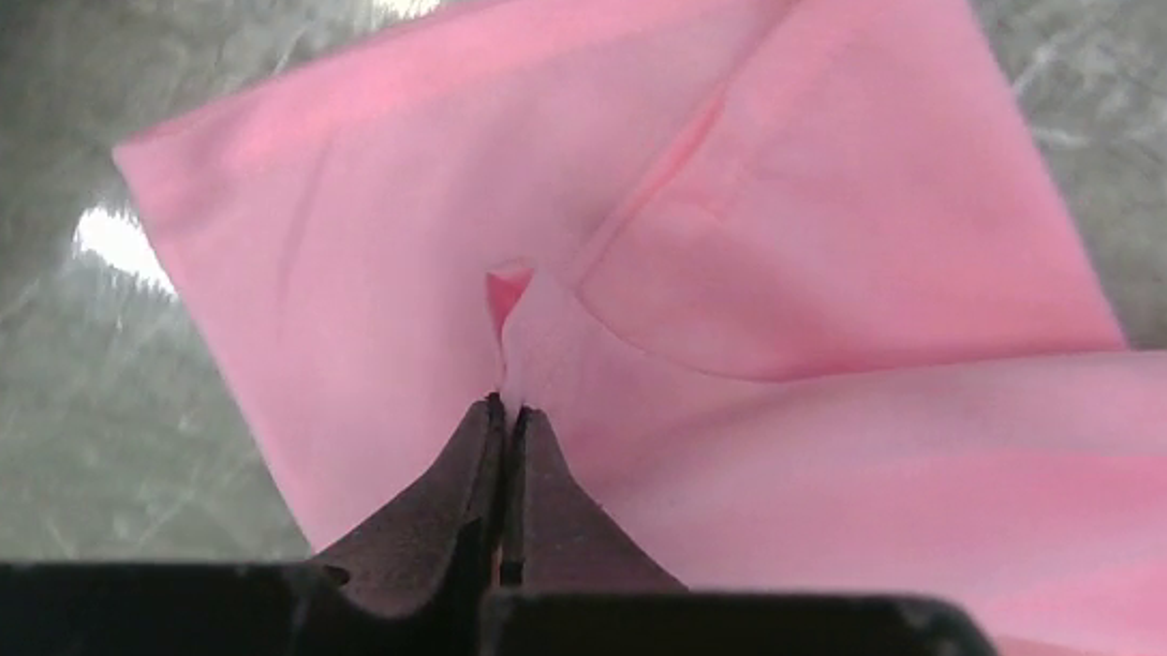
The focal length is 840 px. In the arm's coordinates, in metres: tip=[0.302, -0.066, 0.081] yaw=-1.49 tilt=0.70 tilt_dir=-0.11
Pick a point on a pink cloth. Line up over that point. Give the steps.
Pink cloth: at (706, 191)
Where the gripper would land: (486, 343)
Gap right in the image ≈ 0.055 m
Gap up in the image ≈ 0.039 m
Image right, in the arm's axes = (cos(yaw), sin(yaw)) = (cos(-1.49), sin(-1.49)) = (0.081, -0.997)
Image up, in the arm's axes = (-sin(yaw), cos(yaw)) = (0.997, 0.081)
Move = gap right × image right + gap up × image up = 0.055 × (0.081, -0.997) + 0.039 × (0.997, 0.081) = (0.043, -0.052) m
New position = tip + move = (0.302, -0.066) + (0.043, -0.052) = (0.345, -0.118) m
Distance to move = √(0.043² + (-0.052)²) = 0.067 m
Lined up to begin with (within 0.02 m)? 0.067 ≥ 0.02, so no
